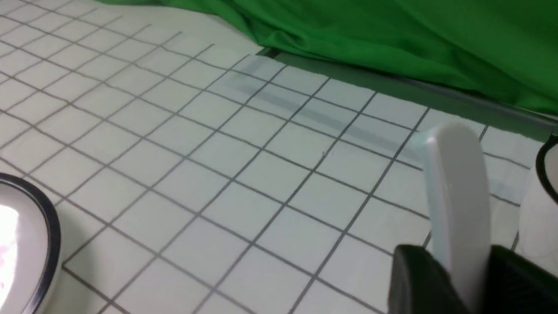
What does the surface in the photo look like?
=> It is a white surface marked with a grid of dark lines, like tiles.
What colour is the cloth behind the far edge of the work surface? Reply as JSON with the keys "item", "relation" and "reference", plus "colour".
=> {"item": "cloth", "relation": "behind", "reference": "far edge of the work surface", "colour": "green"}
Tell me the distance between the camera and the spot at (455, 189).
=> 10.4 centimeters
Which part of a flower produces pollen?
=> The anther
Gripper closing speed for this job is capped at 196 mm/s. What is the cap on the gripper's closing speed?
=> The gripper's closing speed is capped at 196 mm/s.
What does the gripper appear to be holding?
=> A pale, flat object with a rounded end
